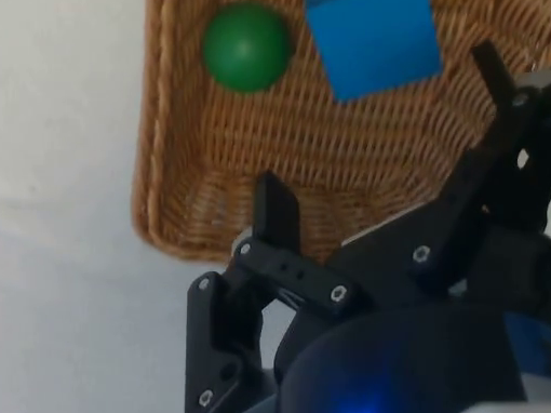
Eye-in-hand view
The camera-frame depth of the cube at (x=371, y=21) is 274mm.
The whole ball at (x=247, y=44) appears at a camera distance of 306mm.
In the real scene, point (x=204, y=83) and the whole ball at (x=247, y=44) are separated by 59mm, point to point.
